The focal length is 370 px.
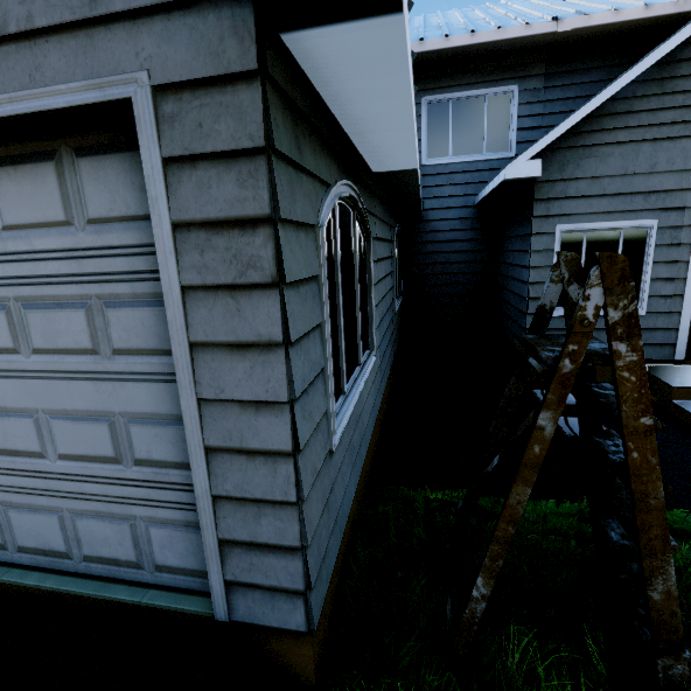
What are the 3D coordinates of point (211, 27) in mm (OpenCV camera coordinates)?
(-473, -1126, 1300)

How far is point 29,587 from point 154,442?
53.5 inches

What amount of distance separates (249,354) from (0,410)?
5.50ft

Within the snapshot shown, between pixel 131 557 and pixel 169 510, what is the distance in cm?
47

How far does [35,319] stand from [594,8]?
10619 millimetres

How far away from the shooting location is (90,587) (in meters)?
2.25

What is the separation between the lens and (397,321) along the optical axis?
24.9 feet

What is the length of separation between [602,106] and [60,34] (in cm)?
637

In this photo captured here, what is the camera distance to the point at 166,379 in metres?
1.87

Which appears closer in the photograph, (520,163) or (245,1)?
(245,1)

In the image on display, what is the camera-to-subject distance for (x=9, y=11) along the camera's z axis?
1.43 metres

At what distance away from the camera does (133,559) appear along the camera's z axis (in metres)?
2.23

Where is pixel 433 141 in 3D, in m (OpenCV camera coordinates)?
(2.00, -4.63, 8.35)

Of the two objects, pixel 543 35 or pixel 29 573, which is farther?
pixel 543 35

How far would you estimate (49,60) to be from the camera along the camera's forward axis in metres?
1.45

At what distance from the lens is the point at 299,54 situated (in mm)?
1597

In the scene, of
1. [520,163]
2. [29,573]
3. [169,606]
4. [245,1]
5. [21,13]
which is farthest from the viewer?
[520,163]

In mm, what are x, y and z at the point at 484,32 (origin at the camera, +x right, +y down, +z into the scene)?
(2714, -6108, 7111)

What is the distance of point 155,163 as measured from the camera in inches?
57.2

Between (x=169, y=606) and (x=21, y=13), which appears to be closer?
(x=21, y=13)

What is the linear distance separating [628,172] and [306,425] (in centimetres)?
617

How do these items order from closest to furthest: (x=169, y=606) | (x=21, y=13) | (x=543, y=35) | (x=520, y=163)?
(x=21, y=13), (x=169, y=606), (x=520, y=163), (x=543, y=35)

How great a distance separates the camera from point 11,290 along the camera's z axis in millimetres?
1924
